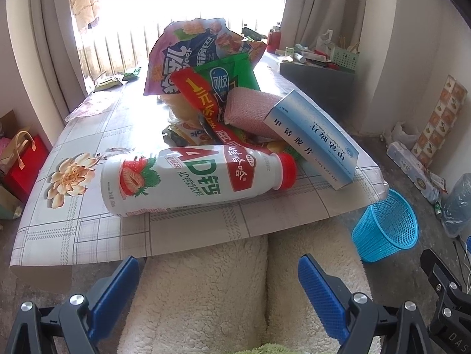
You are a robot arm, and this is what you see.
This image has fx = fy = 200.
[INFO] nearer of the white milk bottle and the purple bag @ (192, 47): the white milk bottle
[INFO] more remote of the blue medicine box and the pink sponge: the pink sponge
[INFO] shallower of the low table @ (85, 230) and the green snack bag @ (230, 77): the low table
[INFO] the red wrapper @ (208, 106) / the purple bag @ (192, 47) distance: 9.7 centimeters
